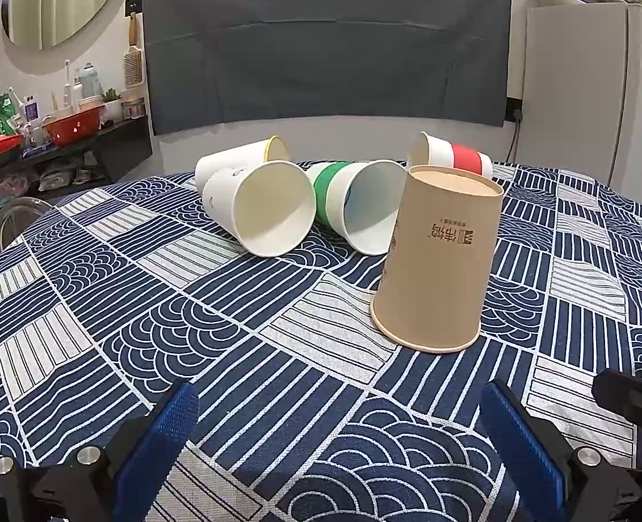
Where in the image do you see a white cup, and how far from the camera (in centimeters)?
(262,210), 27.0 centimeters

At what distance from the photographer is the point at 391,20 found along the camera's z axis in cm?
84.8

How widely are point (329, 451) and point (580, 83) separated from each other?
1087 mm

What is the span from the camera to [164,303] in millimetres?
222

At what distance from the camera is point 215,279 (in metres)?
0.25

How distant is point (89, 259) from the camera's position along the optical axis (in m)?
0.28

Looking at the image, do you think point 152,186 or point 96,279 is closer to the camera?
point 96,279

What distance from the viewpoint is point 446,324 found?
0.566 feet

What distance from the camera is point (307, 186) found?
274mm

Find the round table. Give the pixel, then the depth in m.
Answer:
(55, 346), 0.179 m

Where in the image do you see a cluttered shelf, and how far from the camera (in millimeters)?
(55,142), 654 millimeters

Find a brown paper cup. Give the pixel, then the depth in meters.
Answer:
[438, 261], 0.160 meters

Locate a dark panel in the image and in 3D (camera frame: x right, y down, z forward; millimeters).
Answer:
[327,34], at (12, -660, 864)

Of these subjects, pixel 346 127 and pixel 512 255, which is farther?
pixel 346 127

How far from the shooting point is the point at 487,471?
0.12 m

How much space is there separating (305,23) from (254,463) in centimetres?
105.1

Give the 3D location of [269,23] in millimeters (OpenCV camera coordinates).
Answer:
(-155, -687, 832)

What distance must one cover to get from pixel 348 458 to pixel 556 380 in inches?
4.81

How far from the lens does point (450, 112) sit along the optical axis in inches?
39.65

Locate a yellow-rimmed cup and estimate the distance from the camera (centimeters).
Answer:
(239,159), 33.5 centimeters

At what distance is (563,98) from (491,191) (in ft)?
3.29

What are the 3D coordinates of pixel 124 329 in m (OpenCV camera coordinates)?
(-0.128, 0.042, 0.198)

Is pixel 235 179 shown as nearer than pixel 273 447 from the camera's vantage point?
No
